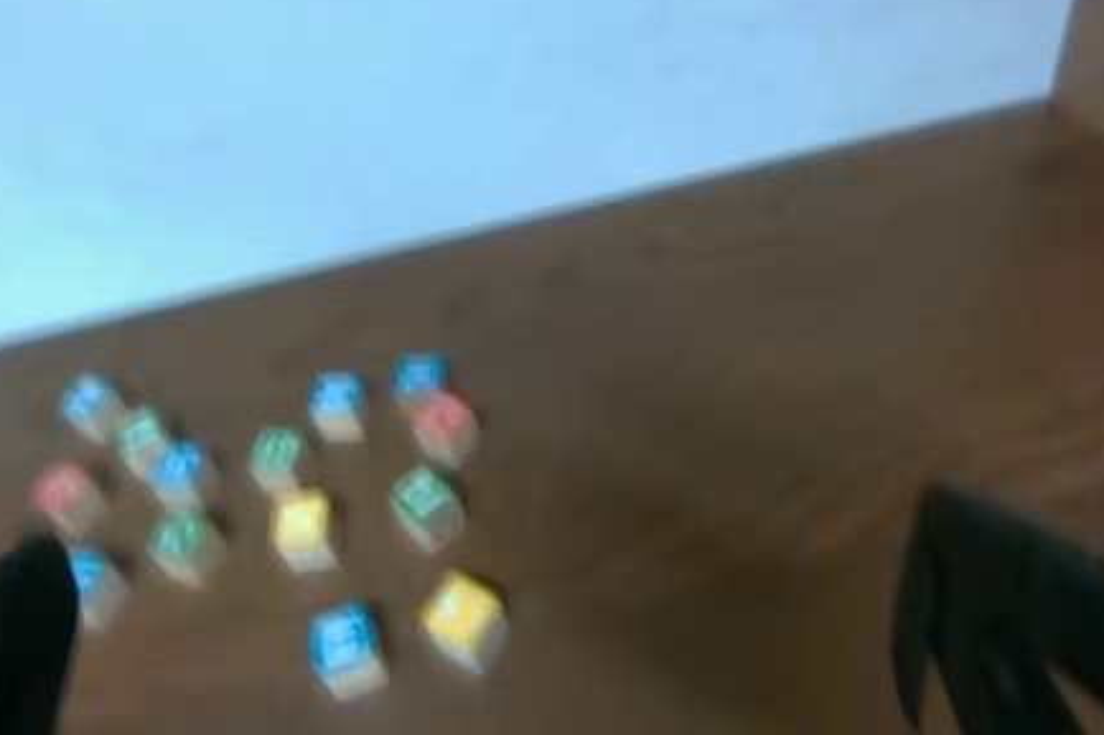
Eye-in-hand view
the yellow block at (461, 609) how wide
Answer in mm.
Roughly 35 mm.
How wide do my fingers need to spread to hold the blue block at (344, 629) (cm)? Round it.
4 cm or so.
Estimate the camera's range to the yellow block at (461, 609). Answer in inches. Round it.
Roughly 17 in from the viewpoint.
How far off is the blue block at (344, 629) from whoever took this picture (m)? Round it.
Somewhere near 0.43 m.
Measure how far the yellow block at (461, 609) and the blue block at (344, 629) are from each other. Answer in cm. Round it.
That's roughly 6 cm.
